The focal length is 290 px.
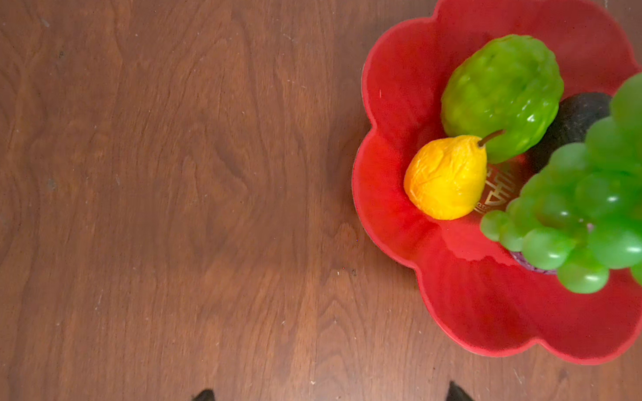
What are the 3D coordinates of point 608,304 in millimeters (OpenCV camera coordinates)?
(194, 65, 185)

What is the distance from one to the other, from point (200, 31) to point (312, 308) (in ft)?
0.71

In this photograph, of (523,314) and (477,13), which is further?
(477,13)

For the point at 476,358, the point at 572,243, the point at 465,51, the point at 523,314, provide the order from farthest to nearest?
the point at 465,51, the point at 476,358, the point at 523,314, the point at 572,243

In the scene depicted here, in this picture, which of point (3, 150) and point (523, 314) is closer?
point (523, 314)

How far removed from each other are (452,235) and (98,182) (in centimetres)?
26.2

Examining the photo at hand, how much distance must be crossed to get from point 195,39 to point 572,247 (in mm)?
275

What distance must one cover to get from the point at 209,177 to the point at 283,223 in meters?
0.06

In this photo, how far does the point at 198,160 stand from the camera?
224mm

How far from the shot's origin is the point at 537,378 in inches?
8.25

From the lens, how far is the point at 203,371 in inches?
7.59

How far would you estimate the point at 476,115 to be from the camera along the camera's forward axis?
199 mm

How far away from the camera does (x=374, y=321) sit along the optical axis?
209 mm

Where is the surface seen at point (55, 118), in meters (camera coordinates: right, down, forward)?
(-0.186, -0.053, 0.222)

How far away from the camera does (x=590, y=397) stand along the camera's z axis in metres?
0.21

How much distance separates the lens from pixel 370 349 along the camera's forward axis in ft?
0.67

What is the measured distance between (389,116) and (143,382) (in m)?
0.24

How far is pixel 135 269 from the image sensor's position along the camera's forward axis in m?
0.20

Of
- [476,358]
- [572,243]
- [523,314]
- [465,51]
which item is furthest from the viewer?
[465,51]

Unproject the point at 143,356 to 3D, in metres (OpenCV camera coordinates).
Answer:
(-0.117, 0.097, 0.192)

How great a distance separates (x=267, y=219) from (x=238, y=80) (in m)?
0.10

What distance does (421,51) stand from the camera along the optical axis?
221 mm

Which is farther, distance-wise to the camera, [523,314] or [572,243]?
[523,314]
